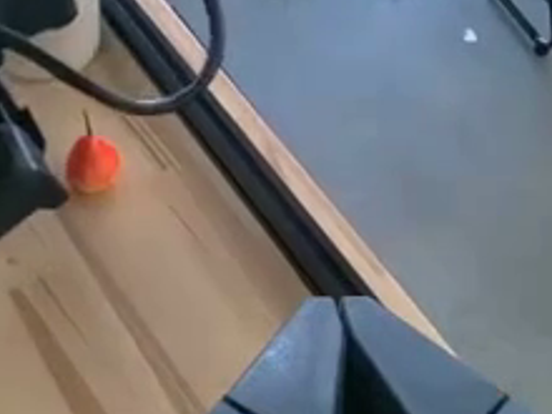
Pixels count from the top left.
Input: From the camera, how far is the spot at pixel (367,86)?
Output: 1.75m.
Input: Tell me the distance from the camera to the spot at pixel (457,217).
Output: 1.57m.
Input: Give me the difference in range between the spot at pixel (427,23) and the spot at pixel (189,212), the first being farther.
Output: 1.40m.
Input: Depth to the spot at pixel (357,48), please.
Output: 1.81m.
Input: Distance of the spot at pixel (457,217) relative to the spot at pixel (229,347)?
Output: 1.20m.
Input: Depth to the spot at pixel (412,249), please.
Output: 1.52m.
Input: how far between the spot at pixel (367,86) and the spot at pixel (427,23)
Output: 0.26m.
